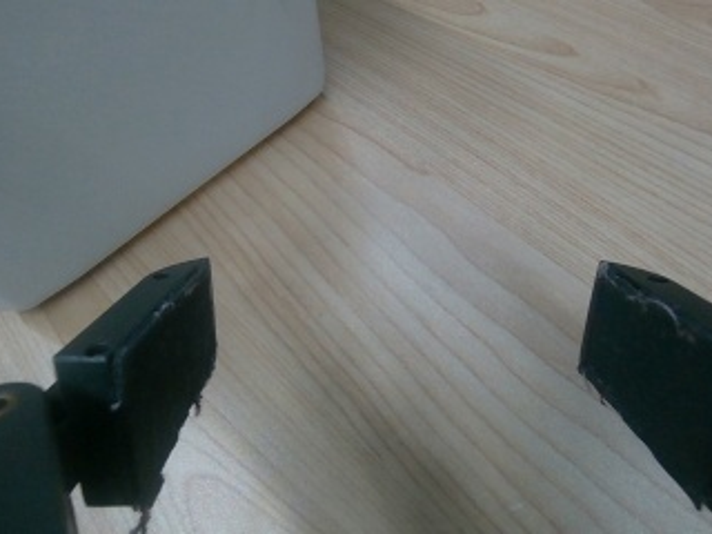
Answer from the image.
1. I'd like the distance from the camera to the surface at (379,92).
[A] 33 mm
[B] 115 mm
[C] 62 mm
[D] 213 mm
D
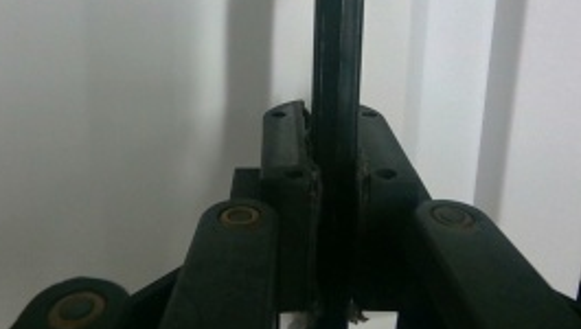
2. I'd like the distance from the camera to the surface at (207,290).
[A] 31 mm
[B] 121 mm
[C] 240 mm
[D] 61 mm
D
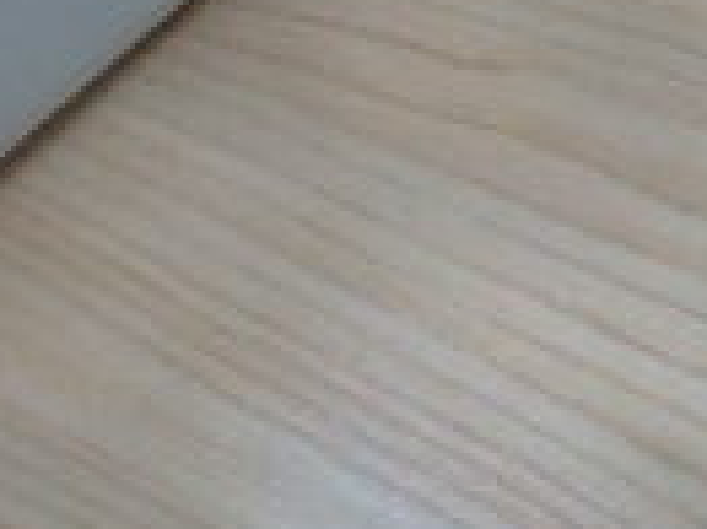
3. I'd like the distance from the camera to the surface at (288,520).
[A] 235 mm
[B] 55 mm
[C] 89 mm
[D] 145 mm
D
